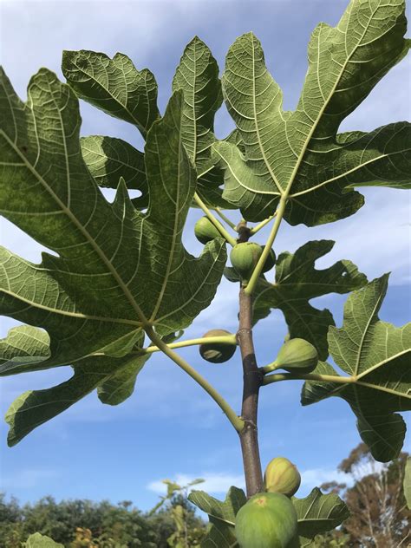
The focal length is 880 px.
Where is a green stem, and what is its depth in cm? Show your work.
Position in the image: (197, 379)
Endpoints: (146, 328), (243, 427)
Size in the image = √((243 − 146)² + (427 − 328)²) = 139 px
Actual size ≈ 12.6 cm
Distance from the camera = focal length × actual size / size in the image = 880 × 12.6 / 139 = 79.8 cm
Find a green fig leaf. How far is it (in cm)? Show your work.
Position in the image: (200, 116)
Endpoints: (193, 38), (209, 205)
Size in the image = √((209 − 193)² + (205 − 38)²) = 168 px
Actual size ≈ 18.4 cm
Distance from the camera = focal length × actual size / size in the image = 880 × 18.4 / 168 = 96.4 cm
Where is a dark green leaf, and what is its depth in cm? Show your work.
Position in the image: (305, 290)
Endpoints: (285, 320), (333, 242)
Size in the image = √((333 − 285)² + (320 − 242)²) = 92 px
Actual size ≈ 11.6 cm
Distance from the camera = focal length × actual size / size in the image = 880 × 11.6 / 92 = 111.0 cm
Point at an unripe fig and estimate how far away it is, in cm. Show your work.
Position in the image: (282, 477)
Endpoints: (270, 460), (294, 493)
Size in the image = √((294 − 270)² + (493 − 460)²) = 41 px
Actual size ≈ 3.6 cm
Distance from the camera = focal length × actual size / size in the image = 880 × 3.6 / 41 = 77.3 cm
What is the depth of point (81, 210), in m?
0.73
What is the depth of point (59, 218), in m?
0.72
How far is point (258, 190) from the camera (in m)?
0.92
